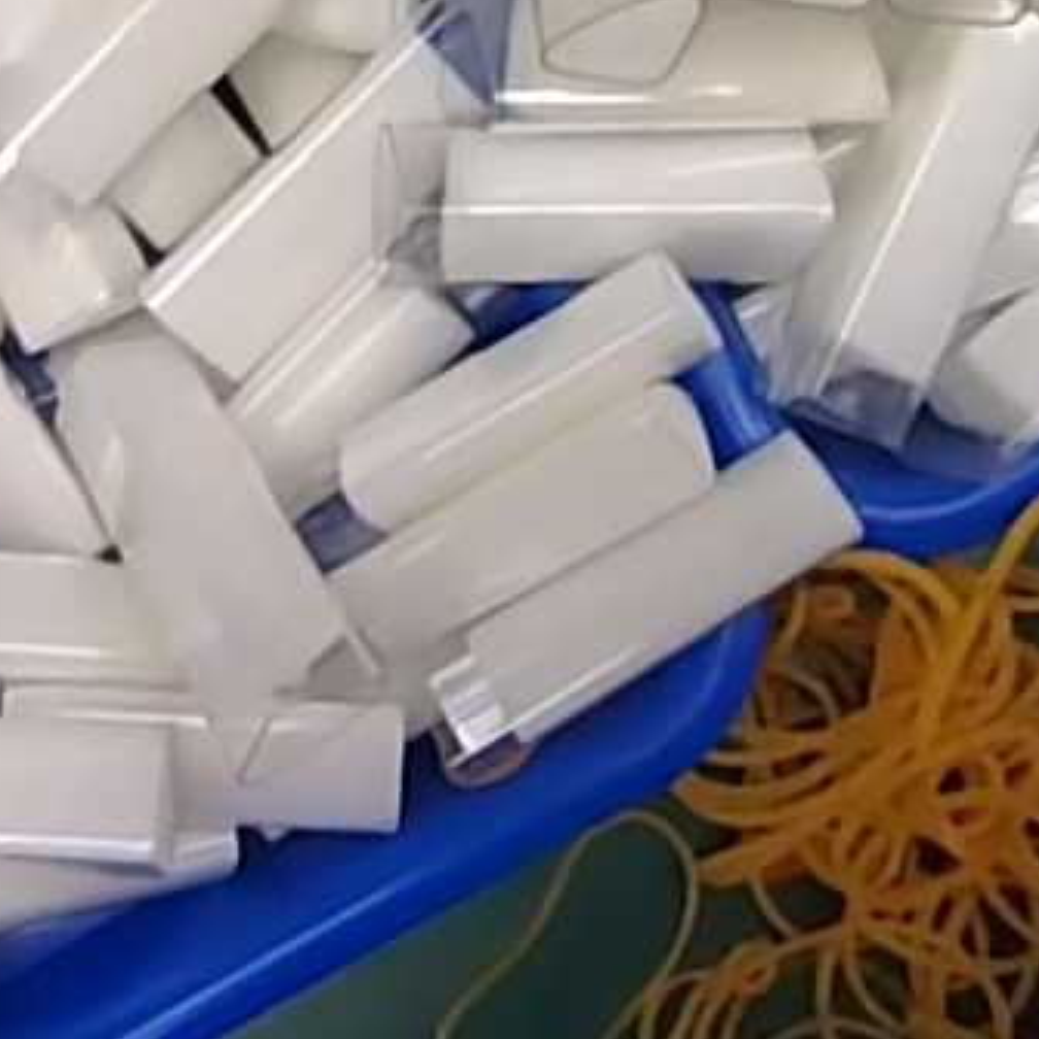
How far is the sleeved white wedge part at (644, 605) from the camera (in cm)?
25.3
